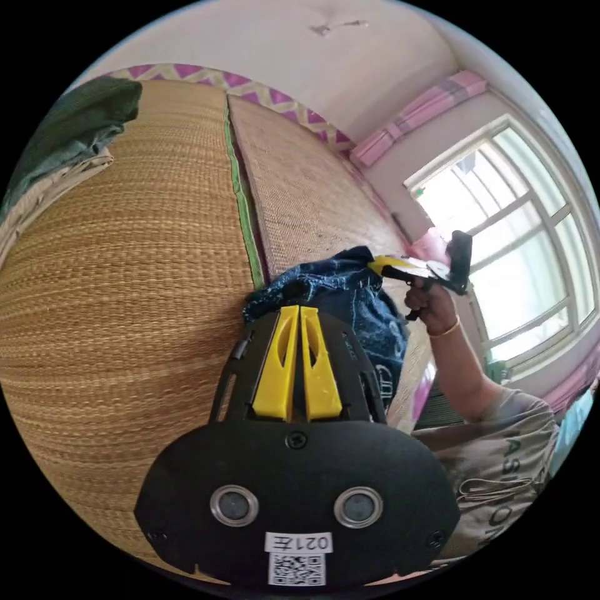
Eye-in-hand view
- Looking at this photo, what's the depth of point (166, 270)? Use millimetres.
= 154
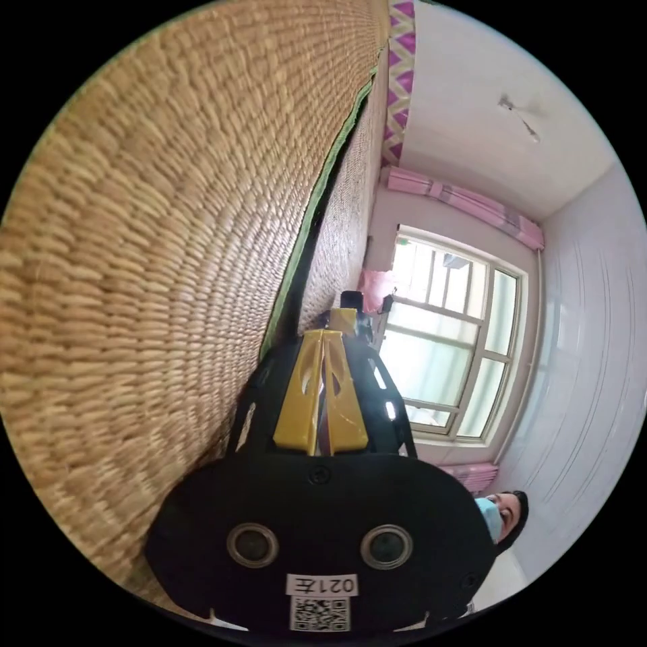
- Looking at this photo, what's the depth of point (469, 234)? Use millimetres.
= 1581
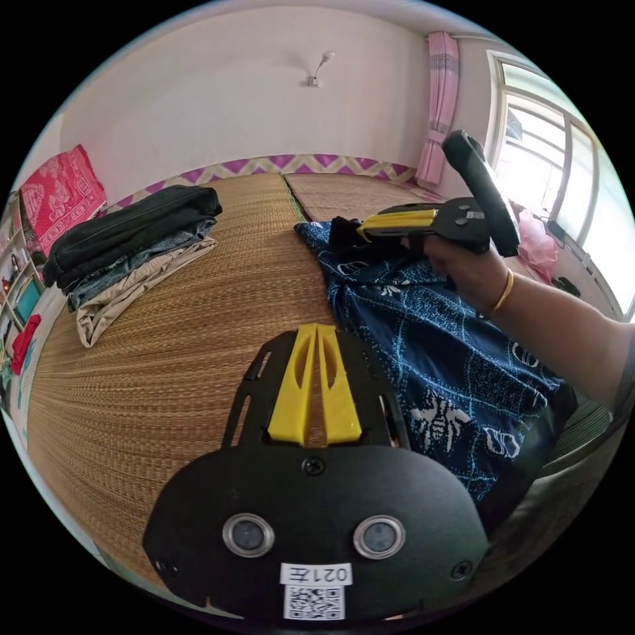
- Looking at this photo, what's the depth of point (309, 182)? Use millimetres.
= 1086
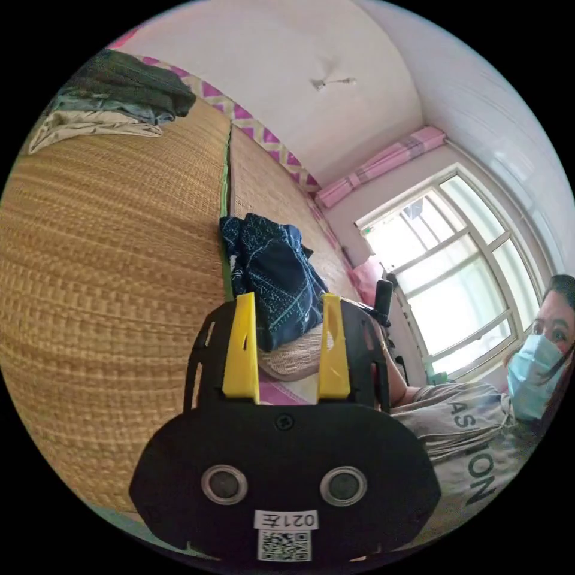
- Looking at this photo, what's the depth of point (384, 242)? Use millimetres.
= 1823
